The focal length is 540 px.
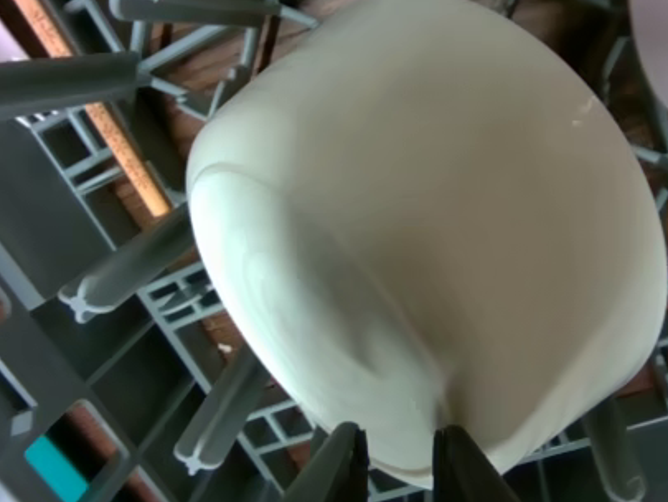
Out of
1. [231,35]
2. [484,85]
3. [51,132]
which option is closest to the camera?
[484,85]

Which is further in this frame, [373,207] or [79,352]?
[79,352]

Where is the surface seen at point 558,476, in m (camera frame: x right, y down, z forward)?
(0.093, 0.093, 0.210)

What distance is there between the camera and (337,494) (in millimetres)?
71

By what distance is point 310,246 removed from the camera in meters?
0.102

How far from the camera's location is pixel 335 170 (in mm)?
97

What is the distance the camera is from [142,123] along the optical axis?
0.207 m

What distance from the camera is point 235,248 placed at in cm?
11.9

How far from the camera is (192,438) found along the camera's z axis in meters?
0.153

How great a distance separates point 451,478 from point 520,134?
59 millimetres

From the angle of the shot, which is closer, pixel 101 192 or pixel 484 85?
pixel 484 85

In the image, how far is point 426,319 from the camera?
0.311 ft

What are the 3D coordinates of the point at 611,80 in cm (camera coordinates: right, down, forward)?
(8.9, -5.5, 16.3)

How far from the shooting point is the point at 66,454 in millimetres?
280

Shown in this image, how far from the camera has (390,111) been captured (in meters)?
0.096

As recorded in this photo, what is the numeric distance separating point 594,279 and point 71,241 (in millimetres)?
181

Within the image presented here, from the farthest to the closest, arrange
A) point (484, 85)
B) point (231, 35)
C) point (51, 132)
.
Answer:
point (51, 132)
point (231, 35)
point (484, 85)

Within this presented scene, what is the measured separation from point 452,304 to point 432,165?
2.5cm

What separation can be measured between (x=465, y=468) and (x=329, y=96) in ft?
0.221

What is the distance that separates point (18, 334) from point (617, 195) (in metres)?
0.178

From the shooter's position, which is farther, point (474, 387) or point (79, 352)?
point (79, 352)

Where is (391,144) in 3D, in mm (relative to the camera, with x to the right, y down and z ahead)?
(11, -19, 95)

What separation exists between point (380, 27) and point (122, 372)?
6.49 inches
